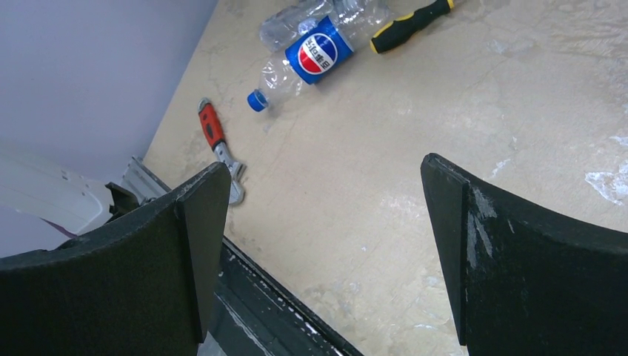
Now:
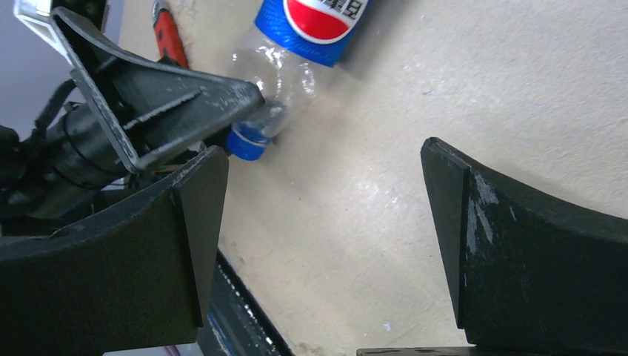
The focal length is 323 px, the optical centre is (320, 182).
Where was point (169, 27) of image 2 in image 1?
[211, 113]
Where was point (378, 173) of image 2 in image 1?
[352, 173]
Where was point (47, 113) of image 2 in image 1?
moved
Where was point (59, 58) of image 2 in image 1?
[108, 132]
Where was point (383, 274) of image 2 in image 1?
[357, 225]
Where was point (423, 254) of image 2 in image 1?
[378, 208]
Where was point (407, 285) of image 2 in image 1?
[371, 226]
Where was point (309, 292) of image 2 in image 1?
[311, 251]
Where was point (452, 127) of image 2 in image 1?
[387, 146]
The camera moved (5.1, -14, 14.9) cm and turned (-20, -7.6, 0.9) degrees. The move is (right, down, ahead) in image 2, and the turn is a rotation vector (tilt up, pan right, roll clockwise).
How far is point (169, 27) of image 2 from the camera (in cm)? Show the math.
Same point in image 1: (211, 113)
Lens distortion: small
With the camera's turn undone = (211, 113) rotated by (20, 7.6, -0.9) degrees = (243, -13)
Disparity in x = 243 − 169 = 74 px
Pixels from centre = 243 − 320 = -77 px
Depth = (focal length × move right − pixels from centre × move ahead) / disparity = (323 × 5.1 − (-77) × 14.9) / 74 = (1647.3 − (-1147.3)) / 74 = 2794.6 / 74 = 37.8 cm
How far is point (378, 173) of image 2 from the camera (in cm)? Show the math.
Same point in image 1: (352, 173)
Lens distortion: small
With the camera's turn undone = (352, 173) rotated by (20, 7.6, -0.9) degrees = (400, 51)
Disparity in y = 51 − 173 = -122 px
Pixels from centre = 51 − 182 = -131 px
Depth = (focal length × move down − pixels from centre × move ahead) / disparity = (323 × (-14) − (-131) × 14.9) / (-122) = (-4522 − (-1951.9)) / (-122) = -2570.1 / (-122) = 21.1 cm
